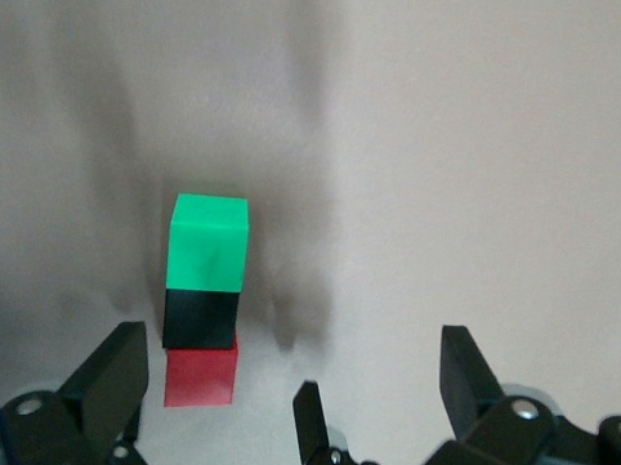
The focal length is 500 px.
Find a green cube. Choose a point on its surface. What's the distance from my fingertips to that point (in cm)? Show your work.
Where the fingertips would meet: at (295, 356), depth ≈ 16.4 cm
Green cube: at (210, 226), depth ≈ 21.7 cm
Forward = object depth - fingertip depth = 21.7 - 16.4 = 5.3 cm
Right of the fingertips ≈ -4.0 cm
Down from the fingertips ≈ -3.7 cm
Straight-line distance = sqrt(forward^2 + right^2 + down^2) = sqrt(5.3^2 + (-4.0)^2 + (-3.7)^2) = 7.6 cm
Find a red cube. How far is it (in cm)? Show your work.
Pixel: (199, 374)
Edge pixels: (166, 371), (235, 371)
Apparent span = 235 - 166 = 69 px
Real span ≈ 3.2 cm
Depth = focal length * real span / apparent span = 500 * 3.2 / 69 = 23.2 cm
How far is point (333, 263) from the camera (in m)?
0.28
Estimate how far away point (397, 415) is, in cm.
32.7
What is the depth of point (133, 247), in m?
0.26
